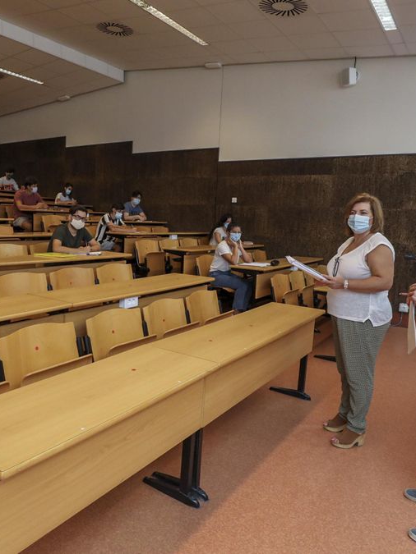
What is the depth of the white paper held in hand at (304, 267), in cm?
266.6
